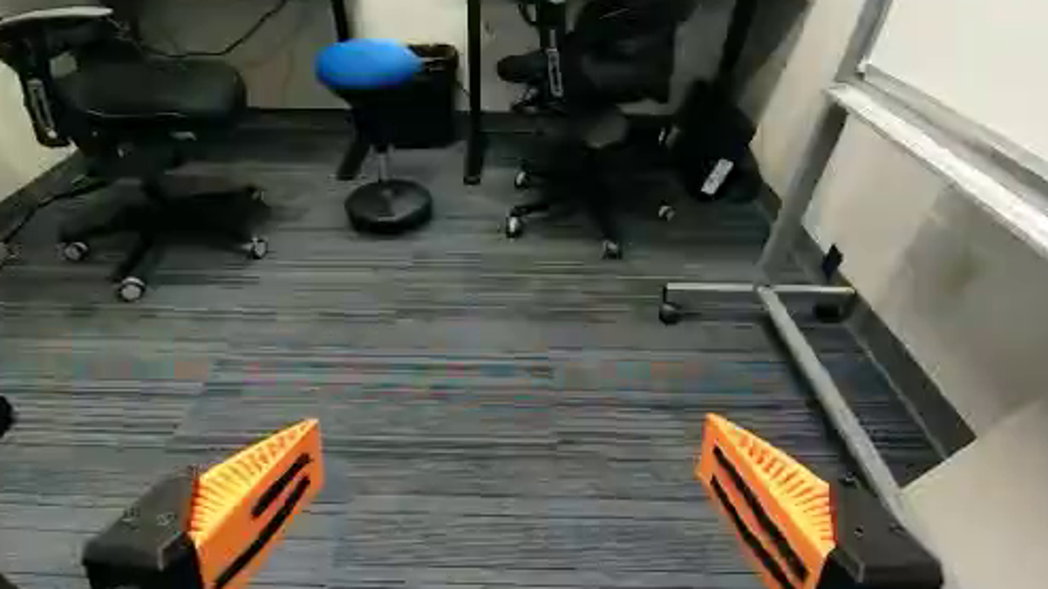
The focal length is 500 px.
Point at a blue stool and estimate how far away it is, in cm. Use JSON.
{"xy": [368, 71], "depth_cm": 145.4}
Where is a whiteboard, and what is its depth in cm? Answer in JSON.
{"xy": [1021, 28], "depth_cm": 68.9}
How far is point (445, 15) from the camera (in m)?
2.264
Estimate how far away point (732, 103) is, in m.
2.074
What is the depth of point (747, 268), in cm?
169.6
